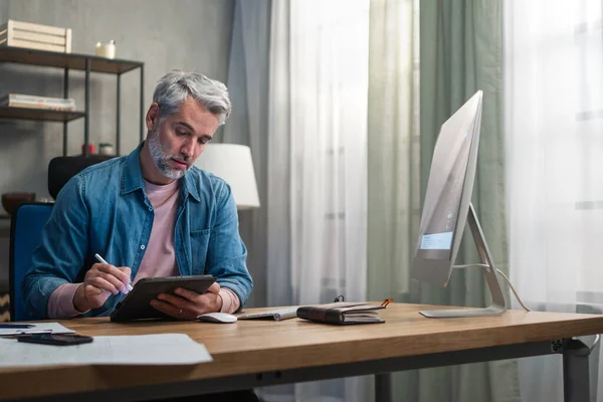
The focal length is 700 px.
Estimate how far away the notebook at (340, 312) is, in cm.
127.8
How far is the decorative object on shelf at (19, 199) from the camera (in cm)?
354.1
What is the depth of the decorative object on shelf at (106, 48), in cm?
376.8
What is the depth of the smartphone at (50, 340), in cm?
94.4
